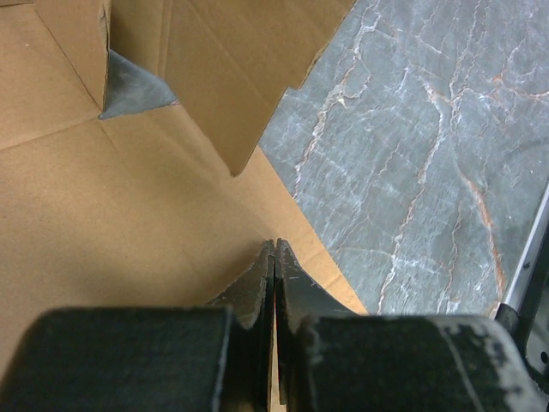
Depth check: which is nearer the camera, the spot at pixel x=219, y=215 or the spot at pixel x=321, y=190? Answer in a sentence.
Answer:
Weighing the spot at pixel x=219, y=215 against the spot at pixel x=321, y=190 for camera distance, the nearer is the spot at pixel x=219, y=215.
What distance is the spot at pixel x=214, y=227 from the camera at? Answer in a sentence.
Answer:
The camera depth at the spot at pixel x=214, y=227 is 14.8 centimeters.
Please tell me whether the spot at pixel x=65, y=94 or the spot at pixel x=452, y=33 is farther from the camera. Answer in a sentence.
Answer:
When the spot at pixel x=65, y=94 and the spot at pixel x=452, y=33 are compared by camera distance, the farther is the spot at pixel x=452, y=33.
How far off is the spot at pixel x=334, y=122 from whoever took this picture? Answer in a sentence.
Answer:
Along the camera's viewing axis, the spot at pixel x=334, y=122 is 18.8 centimeters out.
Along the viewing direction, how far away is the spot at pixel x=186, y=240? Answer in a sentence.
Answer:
Measured from the camera, the spot at pixel x=186, y=240 is 14.2 centimeters away.
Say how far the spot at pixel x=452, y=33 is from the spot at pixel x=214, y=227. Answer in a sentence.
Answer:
The spot at pixel x=452, y=33 and the spot at pixel x=214, y=227 are 23.4 centimeters apart.
